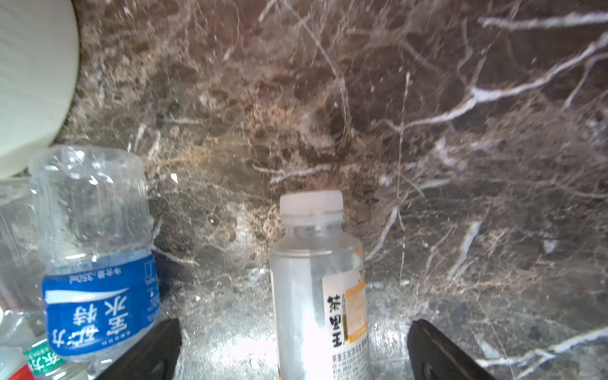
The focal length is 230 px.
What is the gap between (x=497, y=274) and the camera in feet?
0.530

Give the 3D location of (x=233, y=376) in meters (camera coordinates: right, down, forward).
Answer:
(-0.058, 0.142, 0.180)

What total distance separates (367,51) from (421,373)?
18.1 centimetres

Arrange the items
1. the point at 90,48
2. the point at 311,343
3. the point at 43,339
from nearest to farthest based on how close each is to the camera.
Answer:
the point at 311,343, the point at 43,339, the point at 90,48

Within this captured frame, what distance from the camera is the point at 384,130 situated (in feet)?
0.564

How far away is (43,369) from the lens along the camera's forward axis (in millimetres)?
153

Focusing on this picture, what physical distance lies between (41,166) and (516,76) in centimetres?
31.1

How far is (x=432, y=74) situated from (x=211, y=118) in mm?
168

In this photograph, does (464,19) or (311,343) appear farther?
(464,19)

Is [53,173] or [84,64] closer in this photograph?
[53,173]

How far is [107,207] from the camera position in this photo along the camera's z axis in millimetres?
147

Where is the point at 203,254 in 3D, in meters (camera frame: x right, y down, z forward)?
(-0.085, 0.051, 0.185)

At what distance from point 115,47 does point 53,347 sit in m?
0.217

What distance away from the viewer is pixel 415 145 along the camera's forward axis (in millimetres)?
169

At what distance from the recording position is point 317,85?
17.8 centimetres

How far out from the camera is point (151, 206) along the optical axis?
192 mm

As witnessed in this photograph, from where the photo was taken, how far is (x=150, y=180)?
0.631ft
